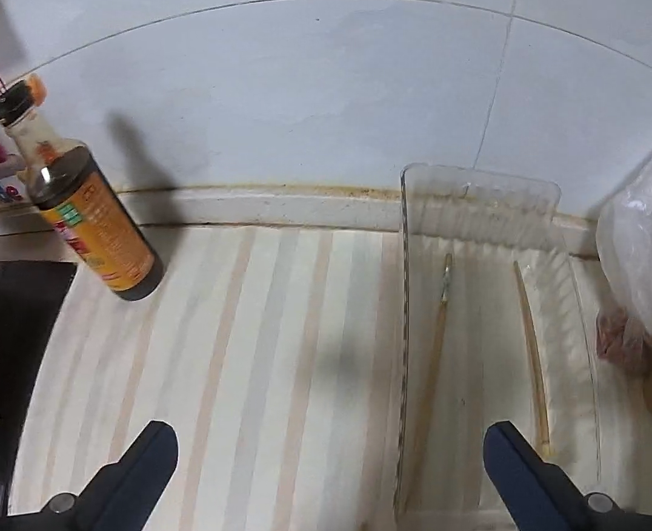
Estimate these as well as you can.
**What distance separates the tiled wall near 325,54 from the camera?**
Estimated at 24.1cm.

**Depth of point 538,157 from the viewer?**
27.8cm, roughly.

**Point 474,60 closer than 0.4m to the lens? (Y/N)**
Y

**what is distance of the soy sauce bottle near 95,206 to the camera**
Somewhere near 25.7cm.

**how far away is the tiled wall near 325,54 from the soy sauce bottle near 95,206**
Just about 20.9cm.

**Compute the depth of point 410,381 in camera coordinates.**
Depth: 29.0cm.

